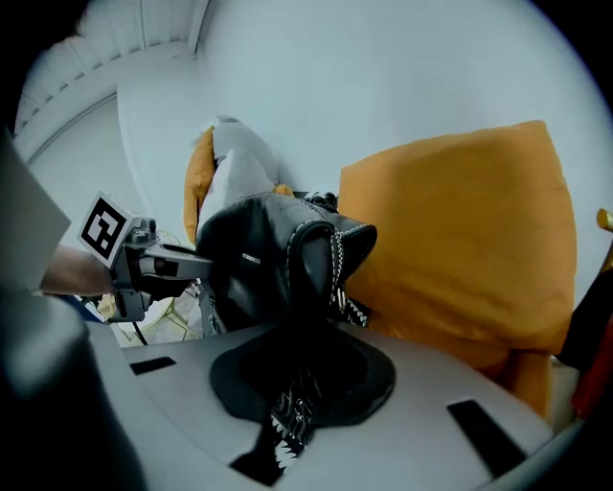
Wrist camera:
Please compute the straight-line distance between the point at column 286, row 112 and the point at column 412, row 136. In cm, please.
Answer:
50.9 centimetres
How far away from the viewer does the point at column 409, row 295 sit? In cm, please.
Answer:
20.3 centimetres
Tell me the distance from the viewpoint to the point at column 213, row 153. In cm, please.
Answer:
44.3 centimetres
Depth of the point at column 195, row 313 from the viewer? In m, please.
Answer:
0.917 metres
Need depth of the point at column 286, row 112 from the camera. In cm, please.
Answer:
48.2 centimetres
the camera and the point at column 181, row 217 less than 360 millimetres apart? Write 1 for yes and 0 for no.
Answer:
0
